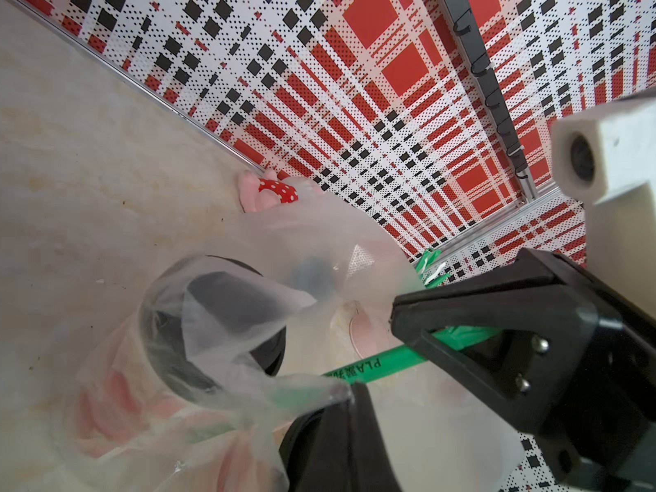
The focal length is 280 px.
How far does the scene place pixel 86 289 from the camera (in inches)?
11.04

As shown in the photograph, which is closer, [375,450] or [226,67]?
[375,450]

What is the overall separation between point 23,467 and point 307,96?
1.878ft

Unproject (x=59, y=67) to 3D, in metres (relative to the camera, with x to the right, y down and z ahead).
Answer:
(-0.342, -0.214, 0.376)

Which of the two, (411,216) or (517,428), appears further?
(411,216)

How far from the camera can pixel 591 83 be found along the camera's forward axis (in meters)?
0.557

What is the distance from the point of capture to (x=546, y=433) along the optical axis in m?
0.112

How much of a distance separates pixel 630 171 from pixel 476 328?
0.080 m

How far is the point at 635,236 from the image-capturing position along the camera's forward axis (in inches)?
3.93

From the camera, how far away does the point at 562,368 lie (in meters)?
0.103

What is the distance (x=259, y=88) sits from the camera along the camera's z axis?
53.8 centimetres

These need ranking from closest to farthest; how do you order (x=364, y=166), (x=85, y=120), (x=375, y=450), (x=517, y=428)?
(x=375, y=450)
(x=517, y=428)
(x=85, y=120)
(x=364, y=166)

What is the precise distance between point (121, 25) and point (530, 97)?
2.531ft

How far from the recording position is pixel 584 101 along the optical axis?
1.918 ft

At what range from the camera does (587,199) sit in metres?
0.105

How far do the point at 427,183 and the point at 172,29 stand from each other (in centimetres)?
62.1

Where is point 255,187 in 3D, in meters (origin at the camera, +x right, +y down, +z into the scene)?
(-0.120, -0.092, 0.474)

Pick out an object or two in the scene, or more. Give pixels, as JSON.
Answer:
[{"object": "green straw", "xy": [374, 364]}]
